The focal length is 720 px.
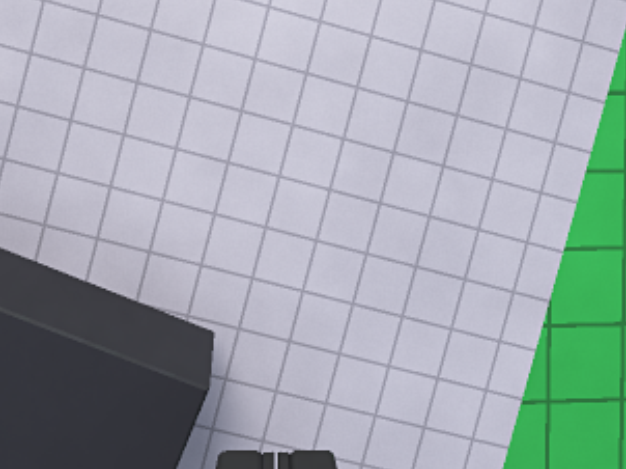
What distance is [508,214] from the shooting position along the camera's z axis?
0.252m

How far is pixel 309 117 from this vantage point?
24.2cm

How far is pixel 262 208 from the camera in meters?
0.242

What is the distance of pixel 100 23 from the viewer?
231 mm

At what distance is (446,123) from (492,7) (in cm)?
4.2

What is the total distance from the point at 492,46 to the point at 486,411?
0.413ft

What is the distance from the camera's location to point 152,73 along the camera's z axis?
234 mm

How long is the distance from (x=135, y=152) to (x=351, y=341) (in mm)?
97

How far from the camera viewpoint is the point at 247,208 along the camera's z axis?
24.2 centimetres

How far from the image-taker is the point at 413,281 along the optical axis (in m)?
0.250

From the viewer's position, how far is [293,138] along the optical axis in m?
0.242

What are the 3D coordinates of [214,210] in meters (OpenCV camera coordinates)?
(-0.033, -0.008, 0.240)

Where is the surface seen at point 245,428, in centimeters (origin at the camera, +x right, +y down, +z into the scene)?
(-2.3, 6.6, 24.7)

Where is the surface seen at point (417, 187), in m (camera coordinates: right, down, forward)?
(0.036, -0.016, 0.248)

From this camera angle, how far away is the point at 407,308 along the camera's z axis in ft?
0.822
